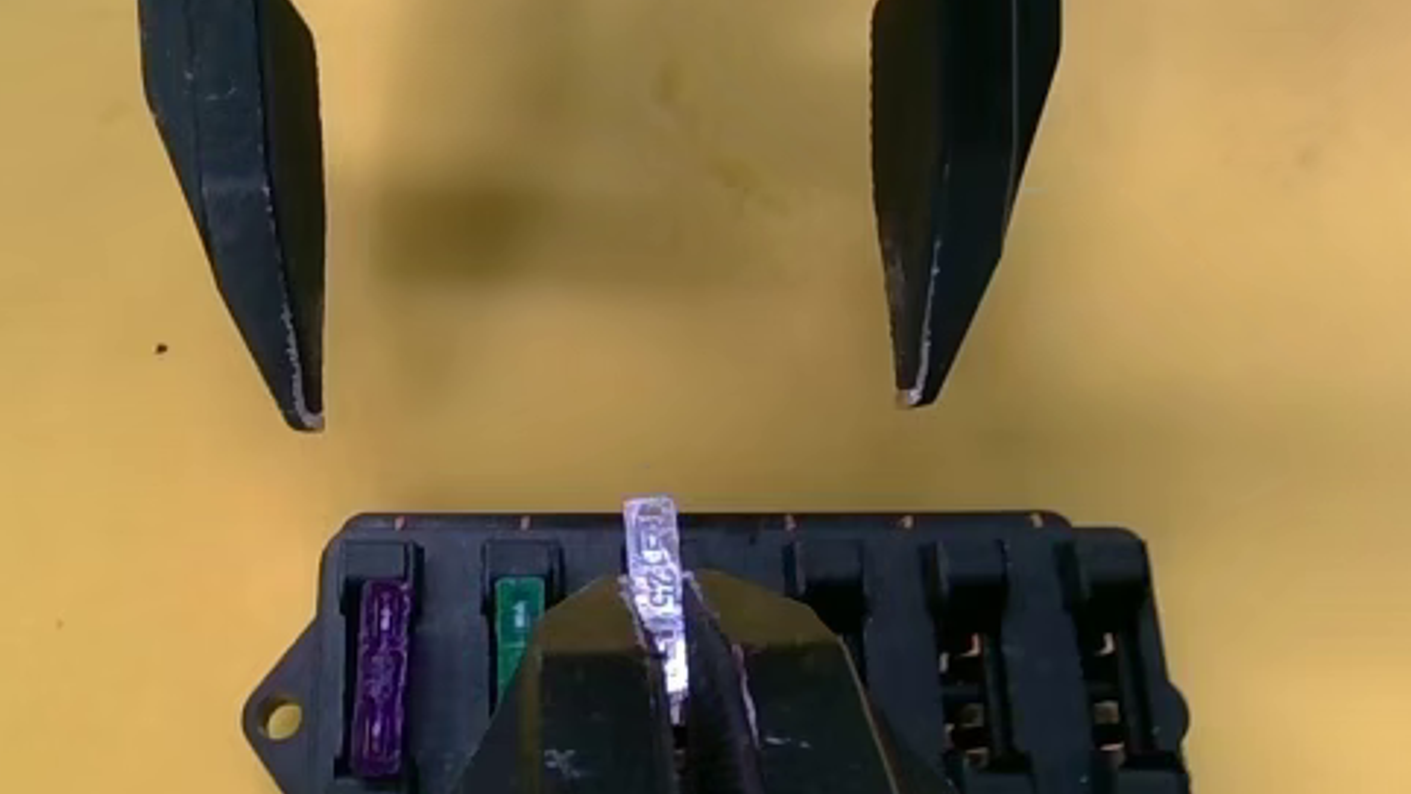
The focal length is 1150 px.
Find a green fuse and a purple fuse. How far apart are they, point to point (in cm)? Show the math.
Green fuse: at (513, 596), depth ≈ 12.2 cm
Purple fuse: at (376, 733), depth ≈ 11.5 cm
Difference in the image plane ≈ 1.9 cm
Depth difference = 12.2 − 11.5 = 0.7 cm
Distance = √(difference in the image plane² + depth difference²) = √(1.9² + 0.7²) = 2.0 cm
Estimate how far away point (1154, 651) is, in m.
0.121
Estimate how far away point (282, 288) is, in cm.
12.5
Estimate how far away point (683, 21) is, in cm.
18.2
